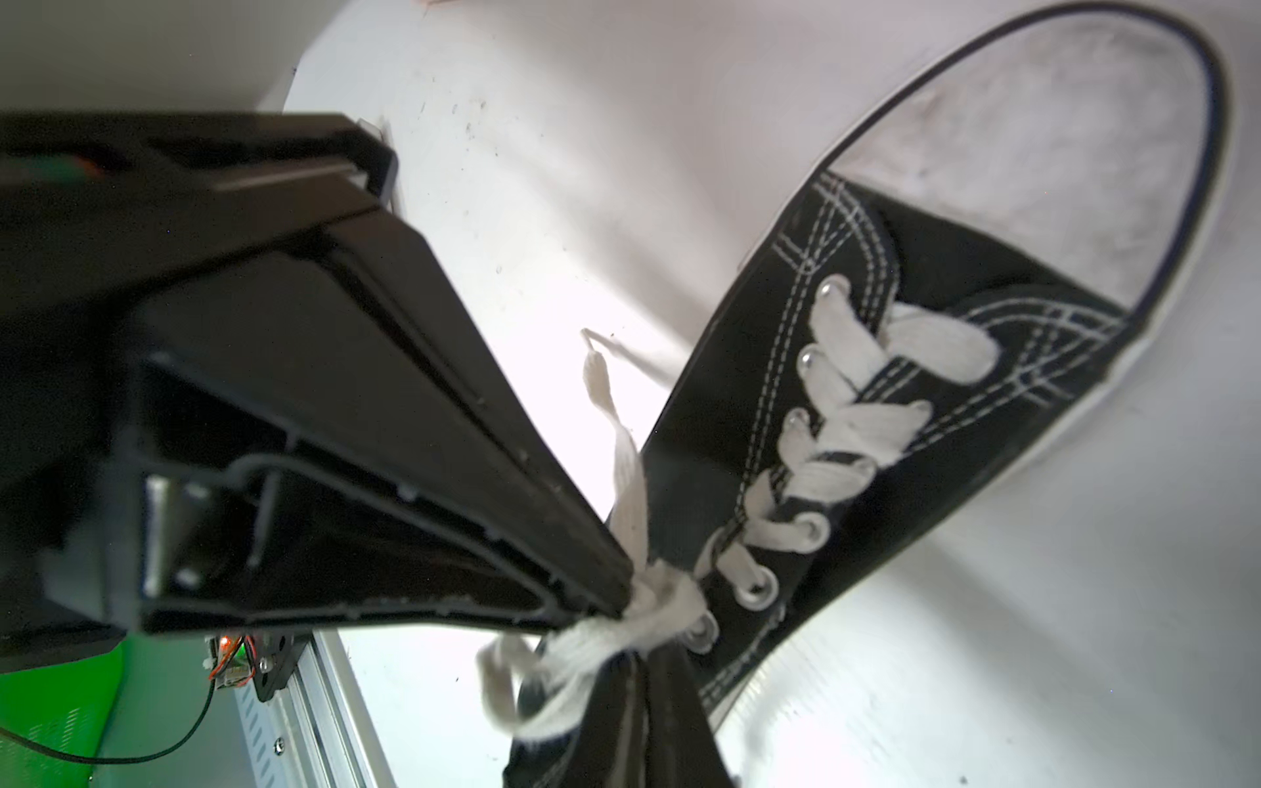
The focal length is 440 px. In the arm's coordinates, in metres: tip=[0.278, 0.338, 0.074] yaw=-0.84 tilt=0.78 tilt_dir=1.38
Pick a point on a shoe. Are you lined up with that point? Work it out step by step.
Shoe: at (956, 288)
Spot straight below the gripper: (635, 644)
Error right in the image ≈ 0.063 m
Error up in the image ≈ 0.069 m
Image right, in the arm's axes = (cos(yaw), sin(yaw)) = (cos(-0.84), sin(-0.84)) = (0.667, -0.745)
Image up, in the arm's axes = (-sin(yaw), cos(yaw)) = (0.745, 0.667)
Move = error right · image right + error up · image up = 0.063 · (0.667, -0.745) + 0.069 · (0.745, 0.667) = (0.093, -0.001) m
New position = tip + move = (0.278, 0.338) + (0.093, -0.001) = (0.371, 0.337) m
Length of the move = √(0.093² + (-0.001)²) = 0.093 m
Lined up (within 0.02 m)? 0.093 ≥ 0.02, so no
